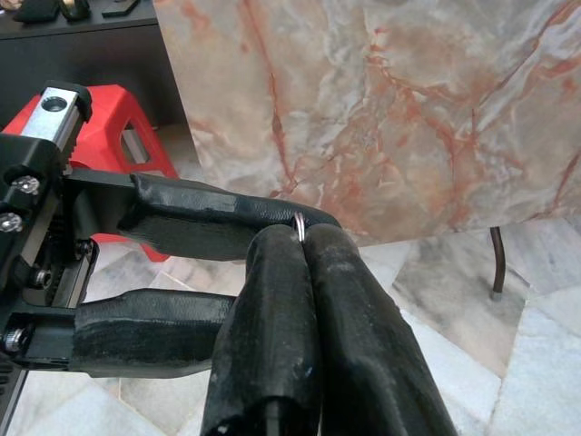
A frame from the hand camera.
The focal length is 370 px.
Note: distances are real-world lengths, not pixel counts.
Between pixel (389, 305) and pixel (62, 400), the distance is 106 centimeters.
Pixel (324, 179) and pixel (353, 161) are 6 centimeters apart.
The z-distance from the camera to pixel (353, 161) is 66 centimeters.
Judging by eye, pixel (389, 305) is 6 centimeters from the camera.
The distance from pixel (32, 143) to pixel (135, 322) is 5 centimeters.
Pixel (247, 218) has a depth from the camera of 11 centimeters.
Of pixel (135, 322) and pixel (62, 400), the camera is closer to pixel (135, 322).
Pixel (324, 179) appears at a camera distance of 68 centimeters.
